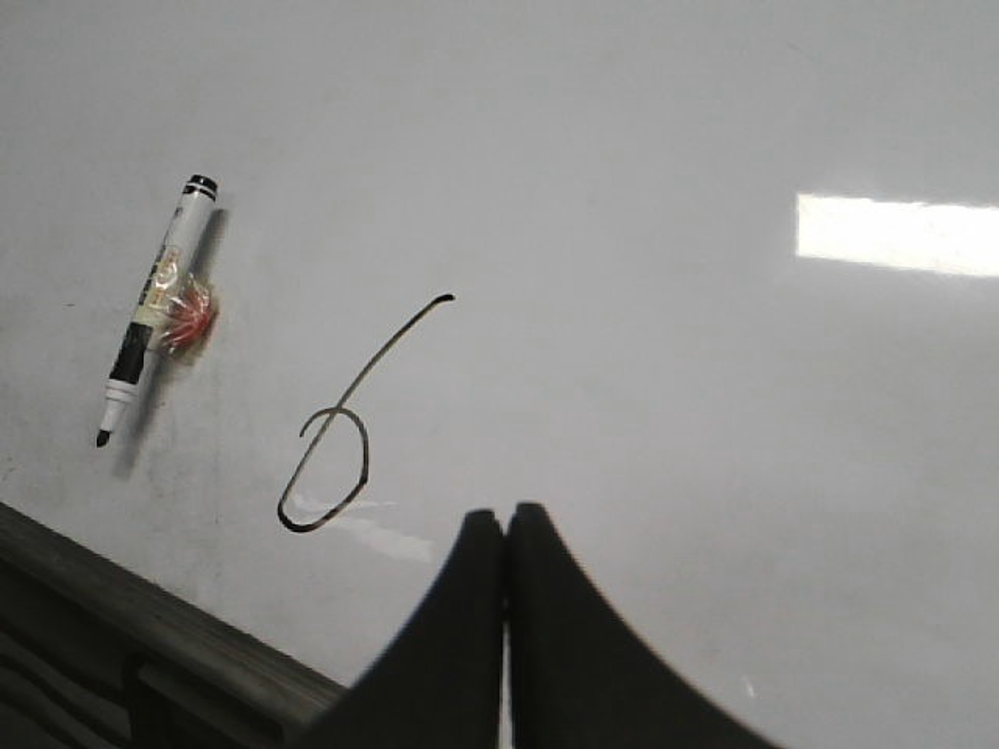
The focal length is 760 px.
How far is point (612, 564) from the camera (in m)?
0.260
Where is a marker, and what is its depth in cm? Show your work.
Position in the image: (192, 214)
Edge pixels: (98, 446), (206, 178)
Size in pixels = √((206 - 98)² + (446 - 178)²) = 289 px
Actual size ≈ 14.2 cm
Depth = focal length · actual size / size in pixels = 760 · 14.2 / 289 = 37.3 cm
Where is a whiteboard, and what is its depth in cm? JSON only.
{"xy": [751, 429], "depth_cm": 25.6}
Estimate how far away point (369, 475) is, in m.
0.313
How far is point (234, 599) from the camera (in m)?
0.320
